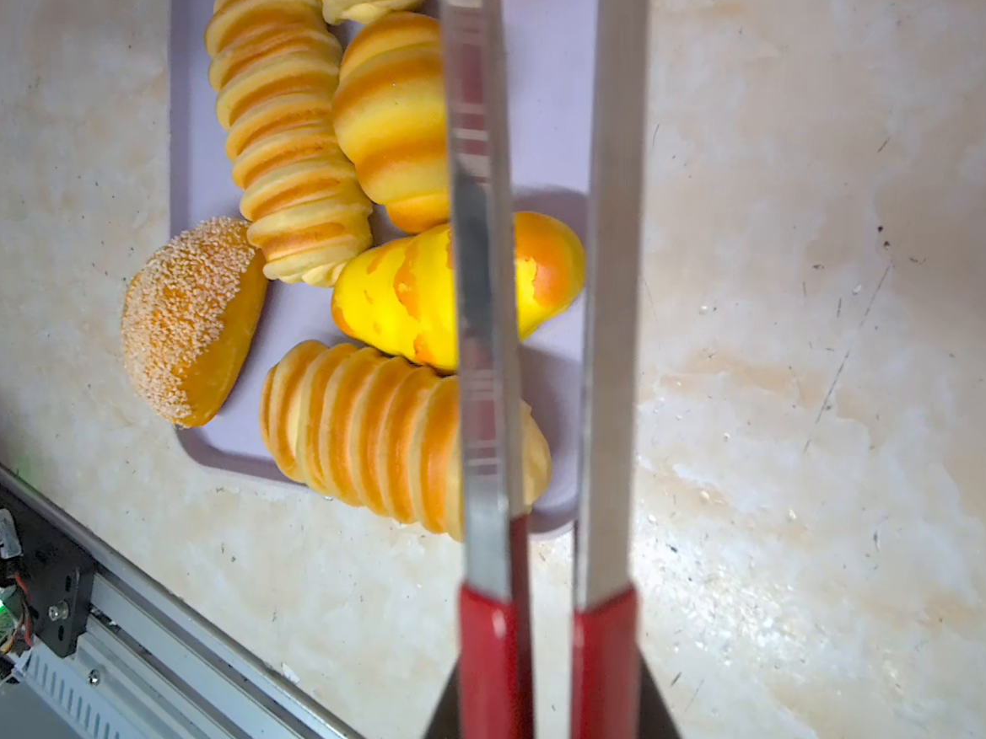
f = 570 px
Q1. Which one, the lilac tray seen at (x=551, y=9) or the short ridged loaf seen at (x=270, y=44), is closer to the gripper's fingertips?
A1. lilac tray

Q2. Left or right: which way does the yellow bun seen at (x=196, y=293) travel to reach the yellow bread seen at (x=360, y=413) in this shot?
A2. right

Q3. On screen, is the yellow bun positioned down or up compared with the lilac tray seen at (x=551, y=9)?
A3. down

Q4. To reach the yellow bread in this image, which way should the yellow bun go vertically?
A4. down

